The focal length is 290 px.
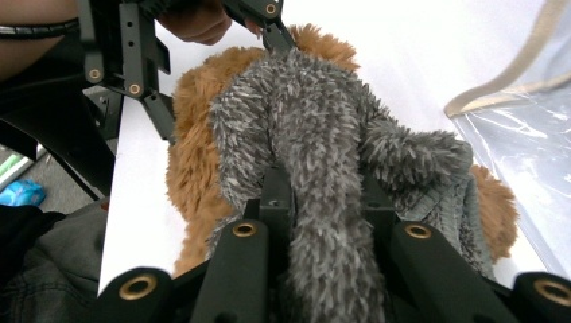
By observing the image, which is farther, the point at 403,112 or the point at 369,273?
the point at 403,112

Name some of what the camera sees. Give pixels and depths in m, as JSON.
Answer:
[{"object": "grey fuzzy sock", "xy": [317, 168], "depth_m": 0.079}]

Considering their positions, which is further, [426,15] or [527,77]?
[426,15]

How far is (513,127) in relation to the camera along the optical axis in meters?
0.234

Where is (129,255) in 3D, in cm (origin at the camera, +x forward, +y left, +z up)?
(23.2, 12.4, -7.4)

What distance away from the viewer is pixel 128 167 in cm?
27.6

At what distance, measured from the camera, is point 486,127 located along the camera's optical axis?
0.238 m

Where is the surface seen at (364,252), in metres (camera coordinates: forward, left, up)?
(0.067, -0.018, -0.021)

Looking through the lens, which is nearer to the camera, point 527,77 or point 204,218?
point 204,218

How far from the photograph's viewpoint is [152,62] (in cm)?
16.6

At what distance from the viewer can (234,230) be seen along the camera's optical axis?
0.227ft

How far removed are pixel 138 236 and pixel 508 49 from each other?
37.4 centimetres

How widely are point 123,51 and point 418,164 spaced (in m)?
0.157

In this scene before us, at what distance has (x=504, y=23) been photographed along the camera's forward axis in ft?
0.962

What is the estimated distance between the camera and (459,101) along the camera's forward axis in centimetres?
23.1

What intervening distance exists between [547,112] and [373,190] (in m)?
0.247

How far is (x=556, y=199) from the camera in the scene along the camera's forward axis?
0.202 meters

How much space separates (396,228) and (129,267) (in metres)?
0.225
